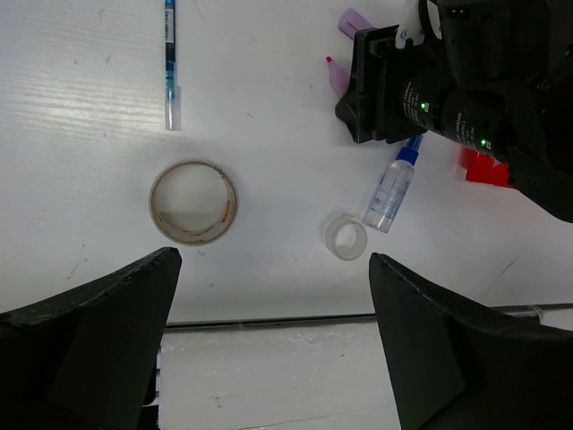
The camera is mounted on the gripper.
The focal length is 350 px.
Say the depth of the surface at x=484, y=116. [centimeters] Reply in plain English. The camera sees the surface at x=484, y=116 at a depth of 23.3 centimeters.
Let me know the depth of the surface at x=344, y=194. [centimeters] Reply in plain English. The distance between the lens and the surface at x=344, y=194 is 43.6 centimeters.
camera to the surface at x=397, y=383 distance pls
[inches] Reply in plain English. Seen from the camera, the surface at x=397, y=383 lies at a depth of 4.3 inches.
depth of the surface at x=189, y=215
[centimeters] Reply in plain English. The z-distance from the camera to the surface at x=189, y=215 is 38.1 centimeters.
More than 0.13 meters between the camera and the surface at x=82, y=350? no
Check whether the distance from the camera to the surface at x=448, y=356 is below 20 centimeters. yes
